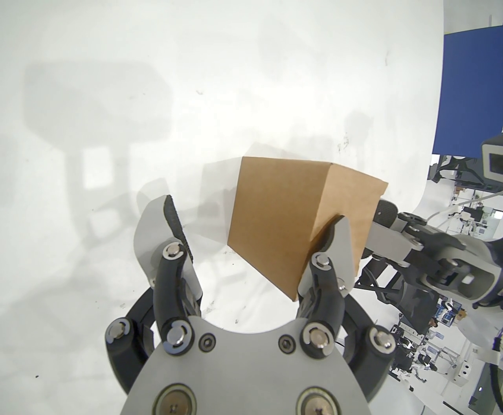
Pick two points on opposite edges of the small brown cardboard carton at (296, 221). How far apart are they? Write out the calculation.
True span ≈ 8.0 cm
Endpoints: (275, 284), (318, 161)
Span in pixels = √((318 - 275)² + (284 - 161)²) = 130 px
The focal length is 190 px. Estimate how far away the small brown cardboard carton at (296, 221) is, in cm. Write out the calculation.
Distance from the camera = focal length · true span / span in pixels = 190 · 8.0 / 130 = 11.7 cm
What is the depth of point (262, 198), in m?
0.13
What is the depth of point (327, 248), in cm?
9.6
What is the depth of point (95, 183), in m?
0.10
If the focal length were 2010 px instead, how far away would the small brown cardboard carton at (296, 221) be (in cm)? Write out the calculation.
Distance from the camera = focal length · true span / span in pixels = 2010 · 8.0 / 130 = 123.7 cm
